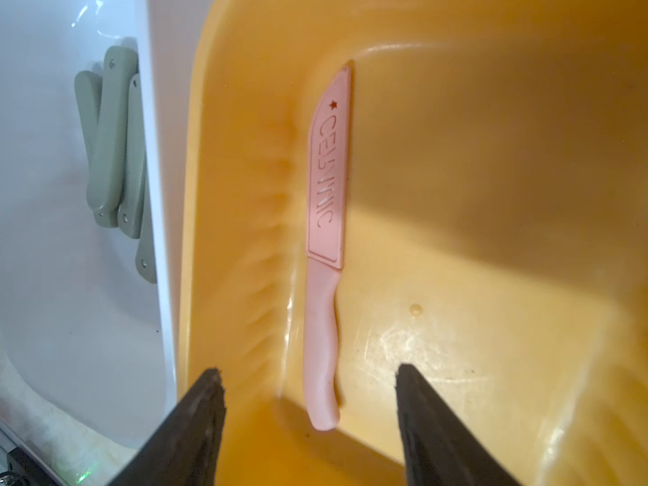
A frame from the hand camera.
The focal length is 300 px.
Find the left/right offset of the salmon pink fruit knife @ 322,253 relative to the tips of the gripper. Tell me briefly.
0.9 centimeters right.
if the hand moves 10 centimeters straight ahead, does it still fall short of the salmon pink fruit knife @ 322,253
no
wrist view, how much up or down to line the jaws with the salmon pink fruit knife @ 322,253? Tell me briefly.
Roughly 0.2 centimeters up.
